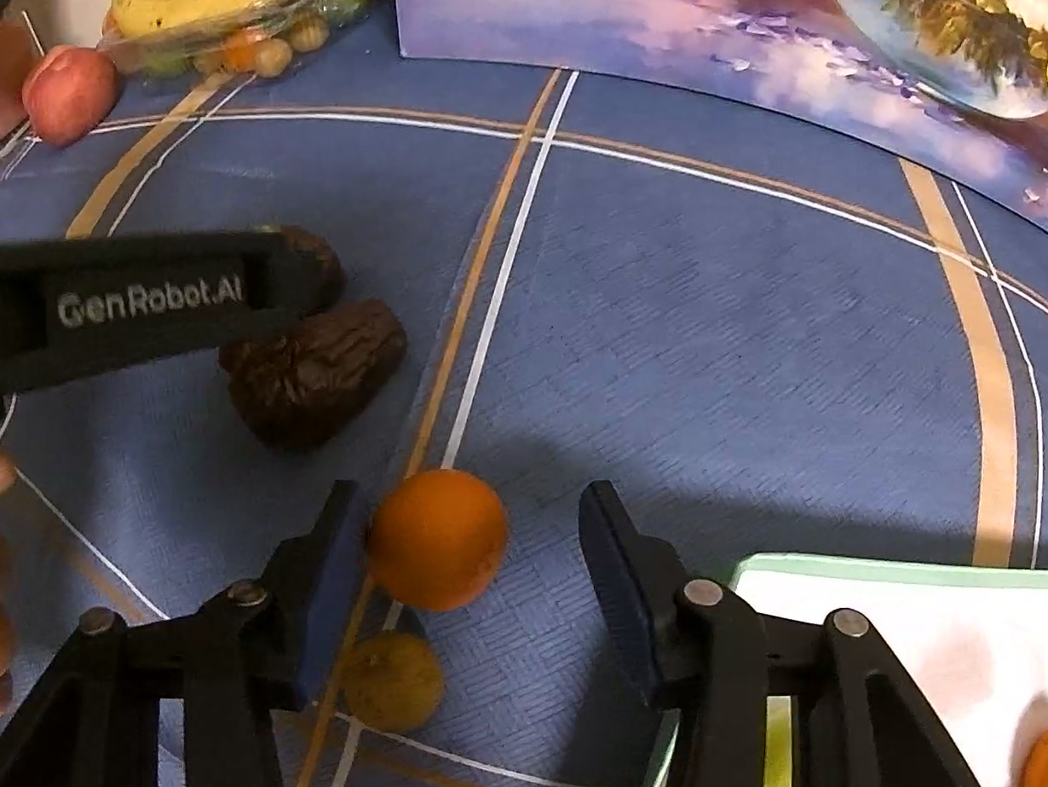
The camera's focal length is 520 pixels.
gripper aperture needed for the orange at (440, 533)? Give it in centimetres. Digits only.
3.1

